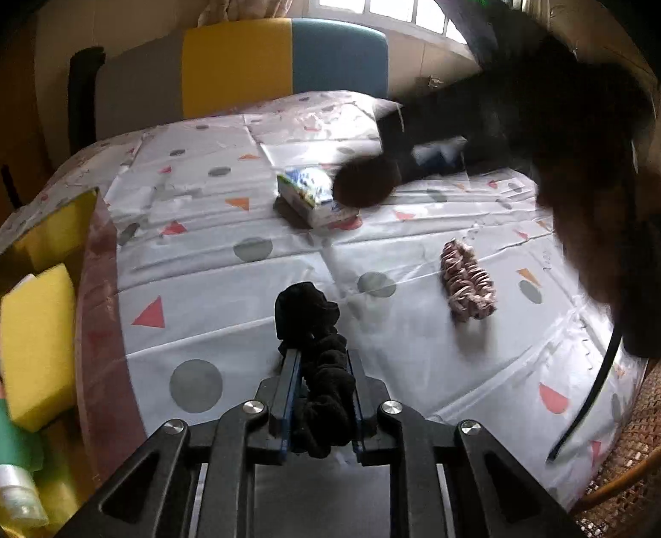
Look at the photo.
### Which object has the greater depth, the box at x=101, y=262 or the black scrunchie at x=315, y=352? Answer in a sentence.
Checking the box at x=101, y=262 against the black scrunchie at x=315, y=352, the farther from the camera turns out to be the box.

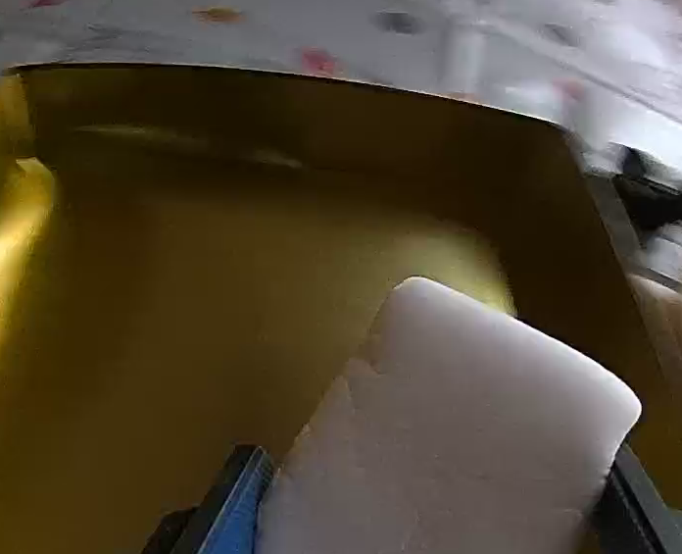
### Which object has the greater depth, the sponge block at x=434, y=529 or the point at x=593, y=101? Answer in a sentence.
Checking the sponge block at x=434, y=529 against the point at x=593, y=101, the farther from the camera turns out to be the point at x=593, y=101.

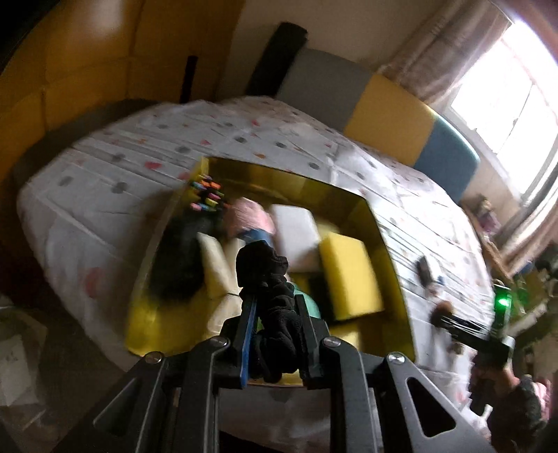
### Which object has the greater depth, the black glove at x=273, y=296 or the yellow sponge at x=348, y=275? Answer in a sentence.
Checking the black glove at x=273, y=296 against the yellow sponge at x=348, y=275, the farther from the camera turns out to be the yellow sponge.

